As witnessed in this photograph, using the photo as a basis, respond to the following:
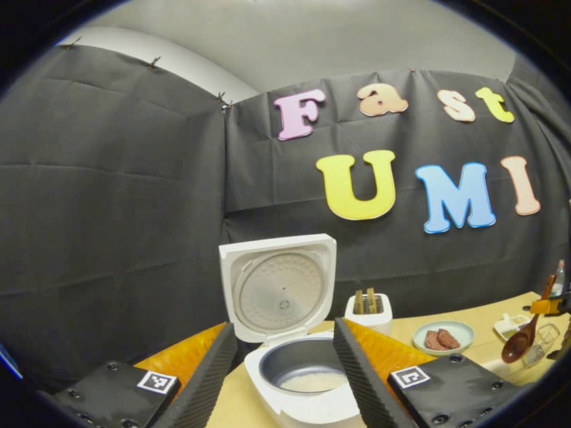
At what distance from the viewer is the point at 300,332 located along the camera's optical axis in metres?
0.464

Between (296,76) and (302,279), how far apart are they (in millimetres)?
2947

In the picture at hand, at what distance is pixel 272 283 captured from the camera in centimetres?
43.6

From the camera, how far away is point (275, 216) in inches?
41.33

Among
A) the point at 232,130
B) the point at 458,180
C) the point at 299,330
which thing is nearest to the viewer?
the point at 299,330

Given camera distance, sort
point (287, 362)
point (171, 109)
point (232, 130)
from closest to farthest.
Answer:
point (287, 362) → point (171, 109) → point (232, 130)

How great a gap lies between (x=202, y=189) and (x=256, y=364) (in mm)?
950

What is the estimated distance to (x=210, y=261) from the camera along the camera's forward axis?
1.021 m

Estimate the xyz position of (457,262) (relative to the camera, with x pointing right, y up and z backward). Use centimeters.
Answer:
(72.9, -21.1, -68.1)

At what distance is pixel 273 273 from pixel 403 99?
1.103m

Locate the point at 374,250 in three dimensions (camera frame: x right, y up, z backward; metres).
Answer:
(0.380, -0.172, -0.858)

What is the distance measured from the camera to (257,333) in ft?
1.402

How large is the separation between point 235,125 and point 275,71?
1.813 metres

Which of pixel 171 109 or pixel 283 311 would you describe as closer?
pixel 283 311

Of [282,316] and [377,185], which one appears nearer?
[282,316]

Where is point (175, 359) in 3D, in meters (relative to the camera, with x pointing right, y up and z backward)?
(-0.056, -0.083, -0.077)

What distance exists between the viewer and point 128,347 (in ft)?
1.659

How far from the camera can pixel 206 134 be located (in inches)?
45.32

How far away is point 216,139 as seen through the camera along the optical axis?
4.030 ft

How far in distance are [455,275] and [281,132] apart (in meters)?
1.179

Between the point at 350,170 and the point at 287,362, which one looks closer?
the point at 287,362

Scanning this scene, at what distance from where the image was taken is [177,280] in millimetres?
822

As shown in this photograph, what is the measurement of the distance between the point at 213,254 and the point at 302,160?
2.283 ft
